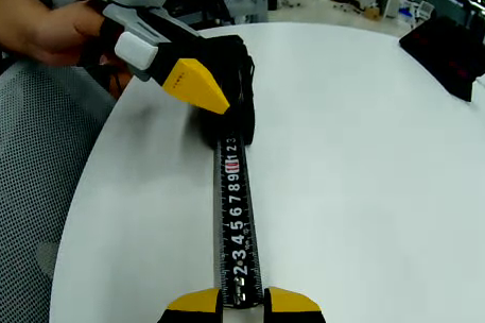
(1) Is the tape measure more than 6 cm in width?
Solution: no
